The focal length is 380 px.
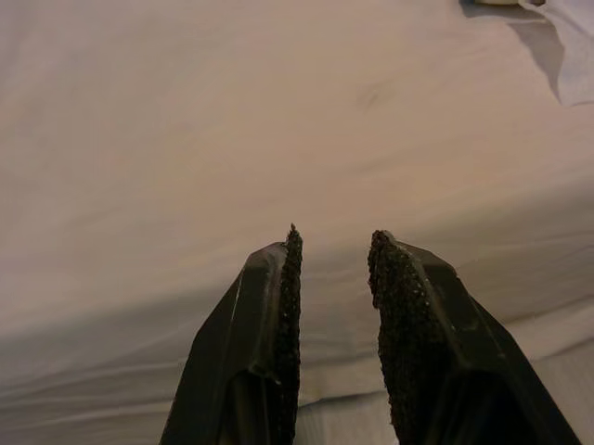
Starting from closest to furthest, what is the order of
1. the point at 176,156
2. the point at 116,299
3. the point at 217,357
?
the point at 217,357 → the point at 116,299 → the point at 176,156

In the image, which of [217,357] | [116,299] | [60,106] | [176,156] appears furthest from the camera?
[60,106]

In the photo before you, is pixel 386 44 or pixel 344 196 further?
pixel 386 44

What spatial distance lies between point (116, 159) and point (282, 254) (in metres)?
0.23

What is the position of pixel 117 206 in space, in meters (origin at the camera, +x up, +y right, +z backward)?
(0.009, -0.121, -0.248)

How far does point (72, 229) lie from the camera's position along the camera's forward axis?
0.24m

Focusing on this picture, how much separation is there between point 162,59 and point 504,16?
0.943ft

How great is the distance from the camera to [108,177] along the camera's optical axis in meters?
0.26

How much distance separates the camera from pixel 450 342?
6.1 centimetres

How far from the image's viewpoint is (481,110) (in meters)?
0.25

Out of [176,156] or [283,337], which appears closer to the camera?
[283,337]

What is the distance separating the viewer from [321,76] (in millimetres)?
290

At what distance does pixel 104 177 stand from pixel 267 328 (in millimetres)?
244

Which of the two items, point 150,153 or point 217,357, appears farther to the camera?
point 150,153

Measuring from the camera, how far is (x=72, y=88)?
33.2cm

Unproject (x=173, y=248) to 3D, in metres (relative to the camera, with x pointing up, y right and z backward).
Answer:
(-0.018, -0.077, -0.227)

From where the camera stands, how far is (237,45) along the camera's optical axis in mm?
332

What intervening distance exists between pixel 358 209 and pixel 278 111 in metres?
0.10

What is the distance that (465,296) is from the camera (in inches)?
2.76

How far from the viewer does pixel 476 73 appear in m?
0.27

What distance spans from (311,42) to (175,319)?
0.24m

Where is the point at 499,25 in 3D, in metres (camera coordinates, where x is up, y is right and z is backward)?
(0.150, 0.154, -0.288)
